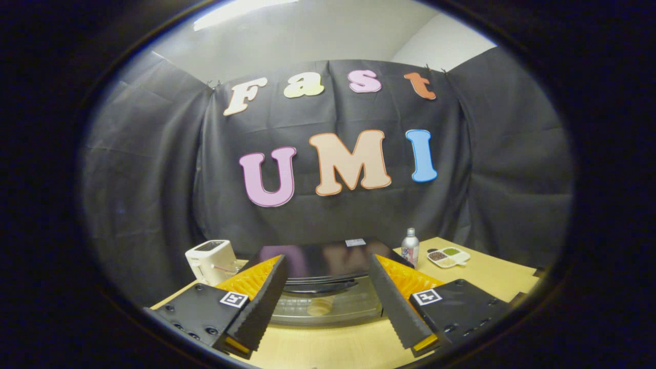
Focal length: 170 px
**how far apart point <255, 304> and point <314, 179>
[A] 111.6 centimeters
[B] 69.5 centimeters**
B

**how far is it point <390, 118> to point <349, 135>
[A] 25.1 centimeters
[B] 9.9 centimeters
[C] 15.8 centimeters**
A

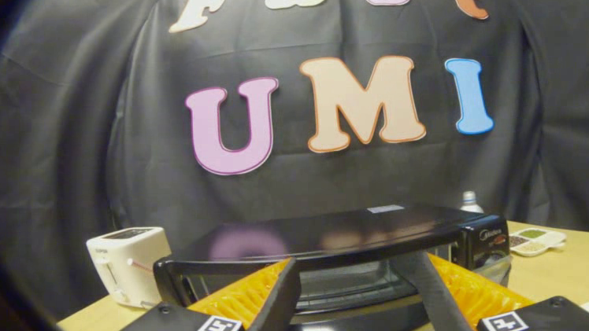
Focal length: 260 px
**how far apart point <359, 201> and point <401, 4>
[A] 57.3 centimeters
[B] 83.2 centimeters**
B

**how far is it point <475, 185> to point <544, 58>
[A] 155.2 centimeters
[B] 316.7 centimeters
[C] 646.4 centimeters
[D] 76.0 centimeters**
D

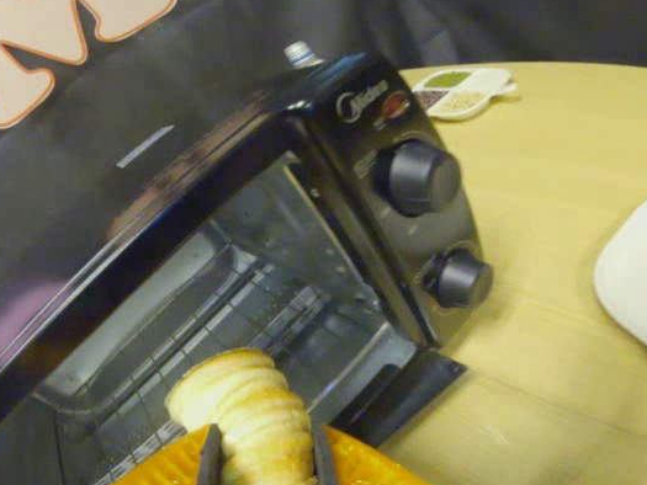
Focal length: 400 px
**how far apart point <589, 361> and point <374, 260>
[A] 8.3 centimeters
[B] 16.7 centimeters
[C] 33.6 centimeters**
B

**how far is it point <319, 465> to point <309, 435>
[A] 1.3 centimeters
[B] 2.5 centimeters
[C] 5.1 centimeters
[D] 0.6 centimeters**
B

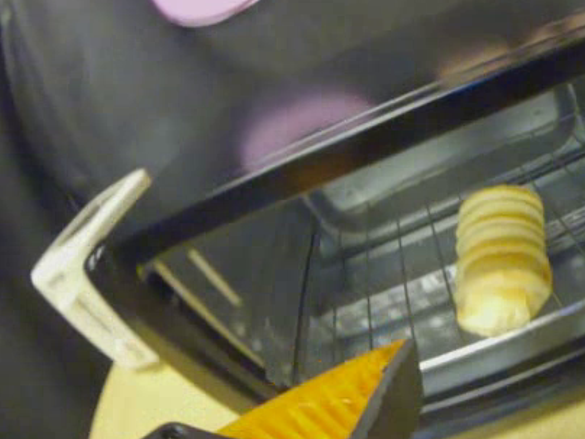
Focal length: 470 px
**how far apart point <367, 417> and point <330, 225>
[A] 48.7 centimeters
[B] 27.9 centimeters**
B

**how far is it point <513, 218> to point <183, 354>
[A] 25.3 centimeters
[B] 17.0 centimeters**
B

